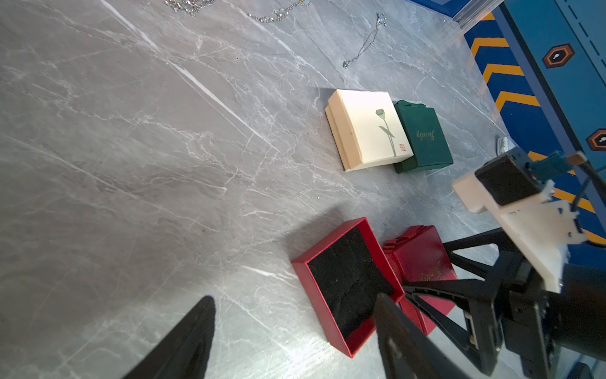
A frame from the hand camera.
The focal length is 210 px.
Give me the direct distance from pixel (548, 265) to pixel (122, 246). I need it in cm. Use a full sentence.
Answer: As the crow flies, pixel (548, 265) to pixel (122, 246) is 30.4 centimeters.
Guess how far pixel (348, 74) is from the lens. I need it in cm. Use a full sentence.
Answer: The scene depth at pixel (348, 74) is 31.9 centimeters.
Estimate the true distance between pixel (168, 363) and pixel (483, 250). I need it in cm. Use a full sentence.
Answer: The segment joining pixel (168, 363) and pixel (483, 250) has a length of 43.7 centimeters.
Can you tell how far pixel (548, 265) is from the camera (cm)? Use a full sentence.
Answer: From the look of it, pixel (548, 265) is 14.9 centimeters from the camera.
Compute the depth of pixel (122, 246) in camera coordinates. I need it in cm. Use a full sentence.
Answer: From the look of it, pixel (122, 246) is 15.5 centimeters from the camera.
From the camera, how far is pixel (448, 21) (cm)? Use a full sentence.
Answer: Pixel (448, 21) appears at a camera distance of 55.1 centimeters.
I need to know which is nearer the camera, pixel (483, 250) or pixel (168, 363). Use a full sentence.
Answer: Comparing pixel (483, 250) and pixel (168, 363), the smaller distance from the camera belongs to pixel (168, 363).
